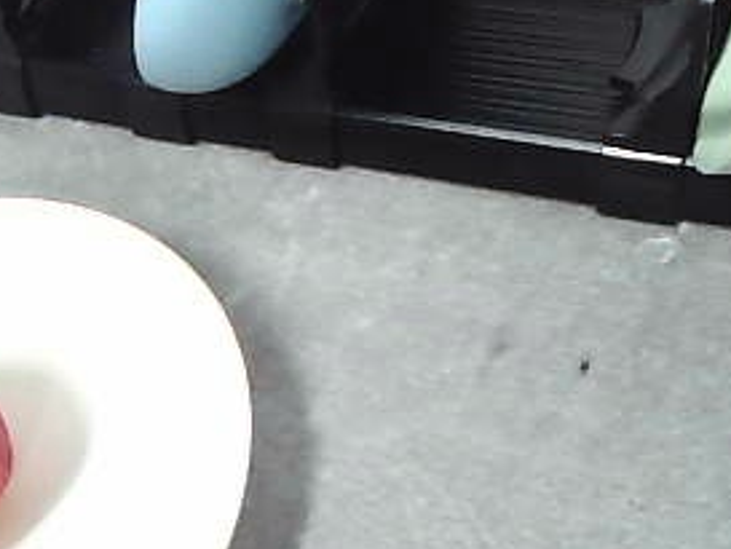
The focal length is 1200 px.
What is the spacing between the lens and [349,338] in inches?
13.88

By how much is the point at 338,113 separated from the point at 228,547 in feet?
0.467

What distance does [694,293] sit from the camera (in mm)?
342

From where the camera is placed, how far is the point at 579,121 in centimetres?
38.5

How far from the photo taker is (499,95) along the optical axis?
39.8 centimetres

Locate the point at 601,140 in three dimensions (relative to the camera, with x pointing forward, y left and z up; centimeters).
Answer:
(35.5, -6.8, 3.8)

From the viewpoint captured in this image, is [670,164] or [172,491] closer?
[172,491]

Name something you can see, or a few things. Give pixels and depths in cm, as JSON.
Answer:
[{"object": "black plate rack", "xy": [515, 44], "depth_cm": 41.3}, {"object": "cream yellow plate", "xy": [113, 362], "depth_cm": 34.9}]

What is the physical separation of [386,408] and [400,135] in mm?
92

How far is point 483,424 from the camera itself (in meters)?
0.326

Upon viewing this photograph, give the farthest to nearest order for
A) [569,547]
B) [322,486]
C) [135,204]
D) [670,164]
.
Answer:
1. [135,204]
2. [670,164]
3. [322,486]
4. [569,547]

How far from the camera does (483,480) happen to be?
1.034ft

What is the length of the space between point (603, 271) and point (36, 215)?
0.561ft

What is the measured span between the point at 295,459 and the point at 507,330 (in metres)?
0.071

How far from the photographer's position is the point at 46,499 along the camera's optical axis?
1.082 ft

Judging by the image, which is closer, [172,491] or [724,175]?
[172,491]

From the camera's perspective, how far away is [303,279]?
37.0 cm

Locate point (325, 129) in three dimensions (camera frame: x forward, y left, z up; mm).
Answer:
(387, 13, 45)
